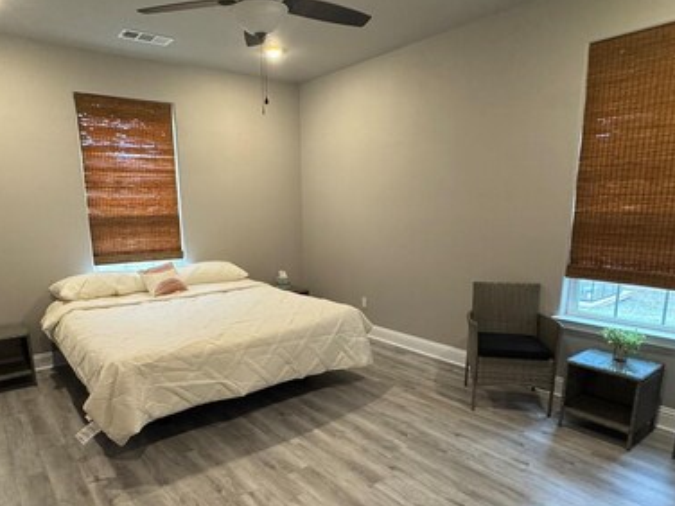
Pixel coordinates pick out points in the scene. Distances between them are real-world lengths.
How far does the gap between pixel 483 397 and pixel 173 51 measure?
3979 mm

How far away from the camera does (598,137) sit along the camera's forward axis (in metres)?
3.28

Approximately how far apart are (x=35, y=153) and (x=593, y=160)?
171 inches

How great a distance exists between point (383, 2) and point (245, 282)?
2.66 m

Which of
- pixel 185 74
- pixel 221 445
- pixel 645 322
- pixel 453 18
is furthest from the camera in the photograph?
pixel 185 74

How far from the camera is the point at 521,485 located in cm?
236

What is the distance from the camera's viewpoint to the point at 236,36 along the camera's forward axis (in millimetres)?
4001

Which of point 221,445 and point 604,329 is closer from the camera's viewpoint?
point 221,445

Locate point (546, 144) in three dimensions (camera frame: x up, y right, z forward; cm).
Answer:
(75, 149, 352)

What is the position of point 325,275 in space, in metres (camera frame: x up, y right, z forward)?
(-0.31, -0.16, 5.49)

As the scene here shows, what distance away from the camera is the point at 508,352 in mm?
3146

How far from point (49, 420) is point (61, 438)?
33cm

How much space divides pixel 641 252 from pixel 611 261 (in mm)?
178

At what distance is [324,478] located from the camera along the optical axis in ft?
7.81

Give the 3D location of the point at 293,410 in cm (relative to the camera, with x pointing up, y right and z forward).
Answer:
(-115, -33, 318)

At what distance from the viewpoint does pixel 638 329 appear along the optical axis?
3.14 metres

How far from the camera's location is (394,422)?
3.02 metres

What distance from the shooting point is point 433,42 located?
13.7ft

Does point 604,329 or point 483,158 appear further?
point 483,158

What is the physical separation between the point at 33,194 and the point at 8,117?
62 cm

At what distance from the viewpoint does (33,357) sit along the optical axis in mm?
3679

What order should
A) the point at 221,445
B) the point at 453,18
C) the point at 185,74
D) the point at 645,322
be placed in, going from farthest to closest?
the point at 185,74, the point at 453,18, the point at 645,322, the point at 221,445

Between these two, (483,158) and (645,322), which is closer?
(645,322)
